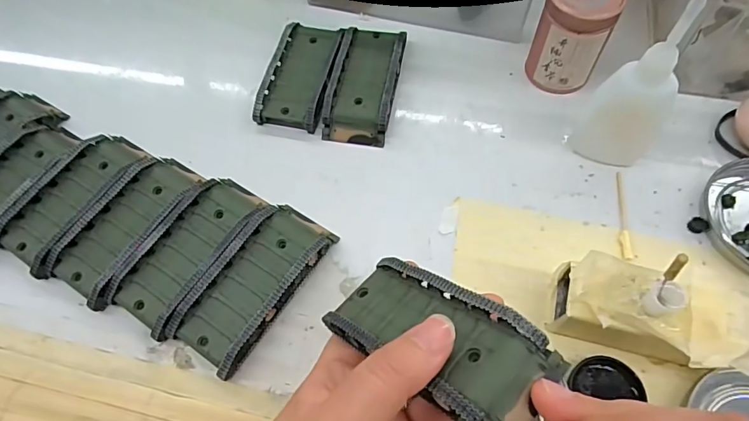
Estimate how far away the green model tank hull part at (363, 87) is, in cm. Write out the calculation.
Opposite edges: (375, 31), (351, 144)
Actual span ≈ 8.1 cm
Span in the image = √((375 − 351)² + (144 − 31)²) = 116 px
Focal length ≈ 470 px
Distance from the camera = focal length × actual span / span in the image = 470 × 8.1 / 116 = 32.8 cm
